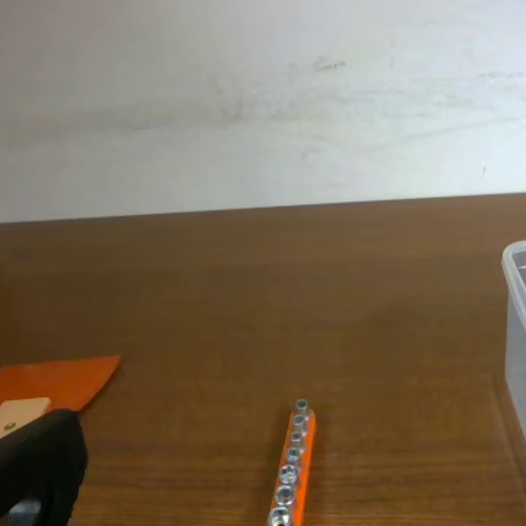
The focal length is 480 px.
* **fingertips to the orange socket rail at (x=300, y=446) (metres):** 0.198
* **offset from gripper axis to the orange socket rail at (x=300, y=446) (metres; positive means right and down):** (-0.007, 0.147)
